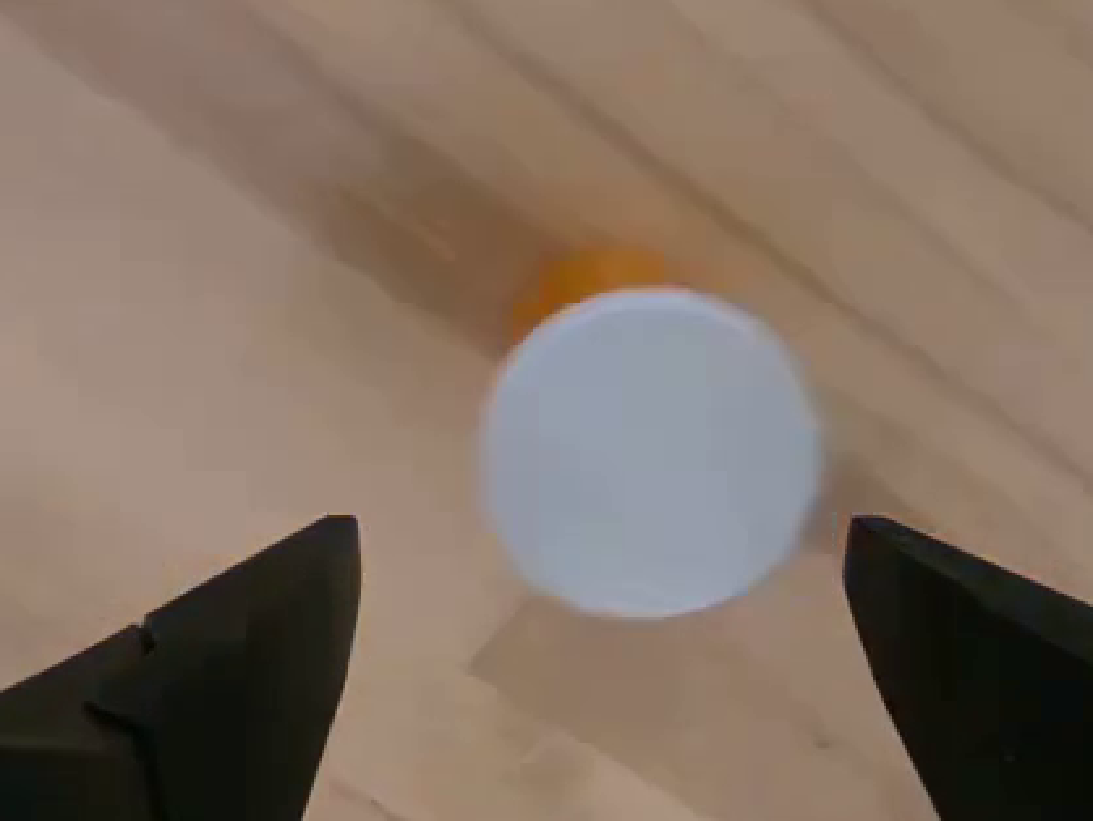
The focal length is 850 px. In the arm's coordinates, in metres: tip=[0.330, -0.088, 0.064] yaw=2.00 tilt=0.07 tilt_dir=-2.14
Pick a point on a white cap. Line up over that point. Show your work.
White cap: at (652, 440)
Going straight down, the gripper lands at: (613, 531)
Gap right in the picture ≈ 0.005 m
Gap up in the picture ≈ 0.012 m
Picture right, in the arm's axes = (cos(yaw), sin(yaw)) = (cos(2.00), sin(2.00)) = (-0.416, 0.909)
Picture up, in the arm's axes = (-sin(yaw), cos(yaw)) = (-0.909, -0.416)
Move = gap right × picture right + gap up × picture up = 0.005 × (-0.416, 0.909) + 0.012 × (-0.909, -0.416) = (-0.013, 0.000) m
New position = tip + move = (0.330, -0.088) + (-0.013, 0.000) = (0.317, -0.088) m
Distance to move = √((-0.013)² + 0.000²) = 0.013 m
Lined up already (within 0.02 m)? 0.013 < 0.02, so yes
